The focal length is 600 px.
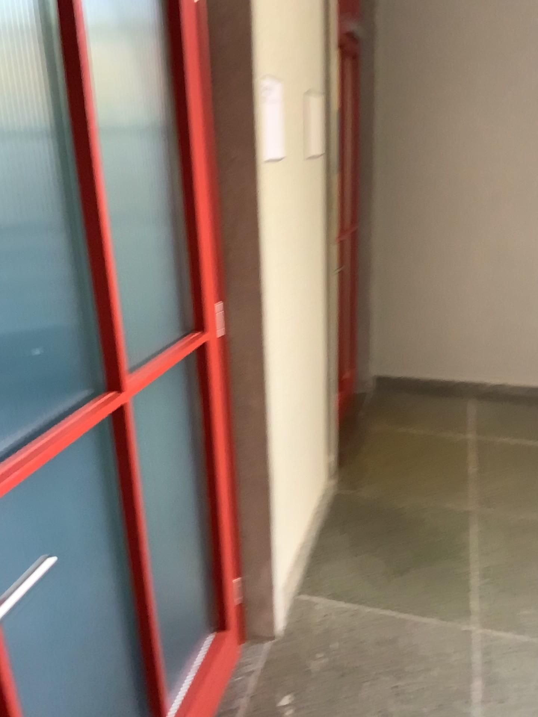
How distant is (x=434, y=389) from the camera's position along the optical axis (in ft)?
12.9

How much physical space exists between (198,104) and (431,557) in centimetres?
185

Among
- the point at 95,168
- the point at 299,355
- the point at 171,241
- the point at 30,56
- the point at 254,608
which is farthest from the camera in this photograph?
the point at 299,355

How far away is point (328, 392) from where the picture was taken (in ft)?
9.32

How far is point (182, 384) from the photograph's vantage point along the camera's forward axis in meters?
1.64

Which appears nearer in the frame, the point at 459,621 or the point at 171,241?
the point at 171,241

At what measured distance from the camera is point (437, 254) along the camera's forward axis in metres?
3.71

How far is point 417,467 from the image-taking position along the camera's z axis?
3004 mm

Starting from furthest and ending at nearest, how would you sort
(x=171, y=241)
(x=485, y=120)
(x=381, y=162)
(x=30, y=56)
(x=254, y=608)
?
(x=381, y=162), (x=485, y=120), (x=254, y=608), (x=171, y=241), (x=30, y=56)

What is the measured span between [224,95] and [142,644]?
129cm

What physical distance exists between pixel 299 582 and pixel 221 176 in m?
1.51

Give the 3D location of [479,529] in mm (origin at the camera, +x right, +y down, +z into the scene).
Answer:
(872, 722, 2486)

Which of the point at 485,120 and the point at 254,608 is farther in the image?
the point at 485,120

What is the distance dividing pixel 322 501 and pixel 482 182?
211 cm

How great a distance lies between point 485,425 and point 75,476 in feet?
9.39

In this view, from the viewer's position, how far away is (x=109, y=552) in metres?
1.18

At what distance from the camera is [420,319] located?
12.7 ft

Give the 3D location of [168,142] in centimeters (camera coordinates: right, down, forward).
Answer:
(-22, -47, 130)

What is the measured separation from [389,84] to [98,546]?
3.21 metres

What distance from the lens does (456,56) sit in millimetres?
3336

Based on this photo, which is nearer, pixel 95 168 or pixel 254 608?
pixel 95 168

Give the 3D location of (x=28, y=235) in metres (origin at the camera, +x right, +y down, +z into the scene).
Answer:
(-0.36, -0.18, 0.90)

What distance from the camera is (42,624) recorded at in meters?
0.95
